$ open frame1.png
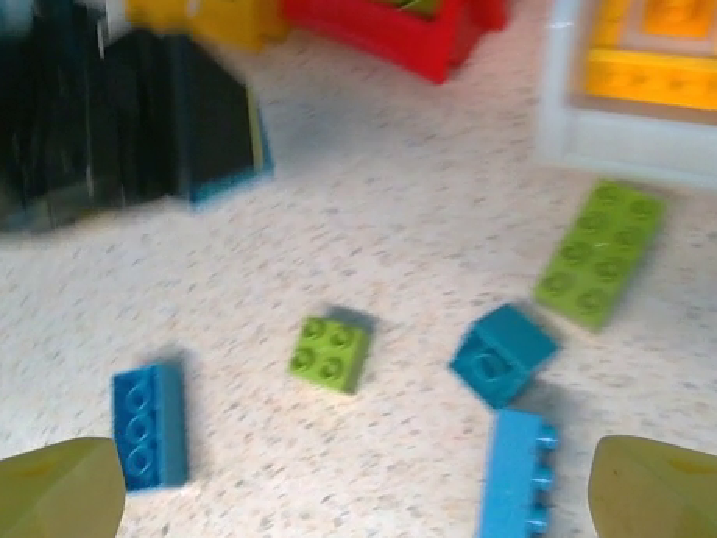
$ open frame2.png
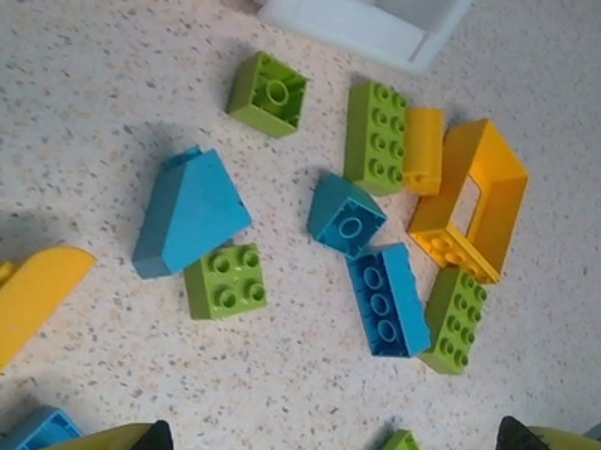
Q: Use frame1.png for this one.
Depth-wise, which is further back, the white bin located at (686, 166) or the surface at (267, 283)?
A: Farther: the surface at (267, 283)
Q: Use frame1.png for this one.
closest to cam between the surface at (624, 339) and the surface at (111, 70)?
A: The surface at (111, 70) is closer to the camera.
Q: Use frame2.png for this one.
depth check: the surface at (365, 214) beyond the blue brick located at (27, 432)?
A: yes
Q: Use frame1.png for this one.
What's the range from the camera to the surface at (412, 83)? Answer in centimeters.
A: It's about 35.3 cm away.
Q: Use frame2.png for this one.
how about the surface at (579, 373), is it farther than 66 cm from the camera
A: no
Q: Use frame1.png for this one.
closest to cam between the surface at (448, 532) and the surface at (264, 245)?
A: Going with the surface at (448, 532).
